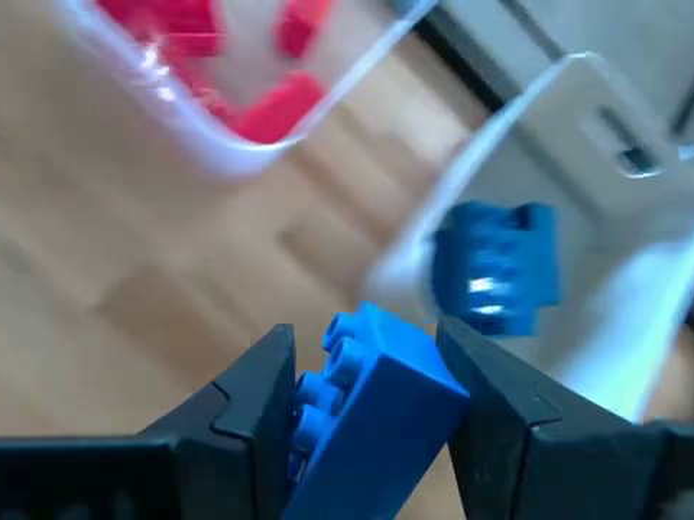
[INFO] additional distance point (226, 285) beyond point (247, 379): 17.8 cm.
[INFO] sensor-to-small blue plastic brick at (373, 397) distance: 8.0 cm.
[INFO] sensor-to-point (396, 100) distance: 32.1 cm.
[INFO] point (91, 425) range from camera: 21.5 cm.
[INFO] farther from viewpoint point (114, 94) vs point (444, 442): Point (114, 94).
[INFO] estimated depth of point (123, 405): 22.2 cm.
